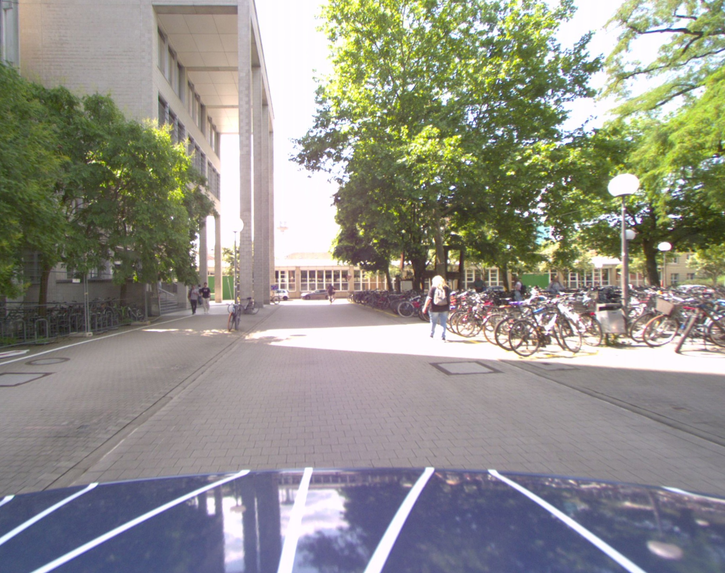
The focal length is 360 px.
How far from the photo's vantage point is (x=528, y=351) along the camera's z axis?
339 inches

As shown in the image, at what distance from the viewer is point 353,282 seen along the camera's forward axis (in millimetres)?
51900

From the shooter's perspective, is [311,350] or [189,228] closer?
[311,350]

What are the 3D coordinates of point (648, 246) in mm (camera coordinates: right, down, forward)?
(23284, -3330, 34053)

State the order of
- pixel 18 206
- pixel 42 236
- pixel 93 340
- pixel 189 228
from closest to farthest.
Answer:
pixel 18 206
pixel 42 236
pixel 93 340
pixel 189 228

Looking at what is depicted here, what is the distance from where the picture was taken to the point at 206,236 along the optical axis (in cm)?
2902

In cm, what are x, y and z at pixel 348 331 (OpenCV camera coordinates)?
(-59, 153, 1225)

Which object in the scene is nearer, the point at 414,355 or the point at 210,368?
the point at 210,368

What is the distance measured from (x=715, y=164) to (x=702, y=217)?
27.1ft

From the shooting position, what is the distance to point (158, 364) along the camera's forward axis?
6.97 metres

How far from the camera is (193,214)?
14818mm

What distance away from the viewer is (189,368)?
6834 mm

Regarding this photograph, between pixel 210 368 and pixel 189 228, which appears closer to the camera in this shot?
pixel 210 368

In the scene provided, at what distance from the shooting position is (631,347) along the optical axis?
27.7 feet

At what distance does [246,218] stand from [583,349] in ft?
53.3

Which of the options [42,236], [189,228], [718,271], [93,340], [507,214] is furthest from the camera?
[718,271]

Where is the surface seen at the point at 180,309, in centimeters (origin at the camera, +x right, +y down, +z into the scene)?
(-1255, 159, 2272)

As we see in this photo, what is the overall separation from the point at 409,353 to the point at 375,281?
4467 cm

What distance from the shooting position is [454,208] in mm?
22890

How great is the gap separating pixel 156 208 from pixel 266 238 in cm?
1926

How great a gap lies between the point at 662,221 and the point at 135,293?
1537 inches

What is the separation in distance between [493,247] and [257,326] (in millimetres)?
17222

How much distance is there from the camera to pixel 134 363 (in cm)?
714
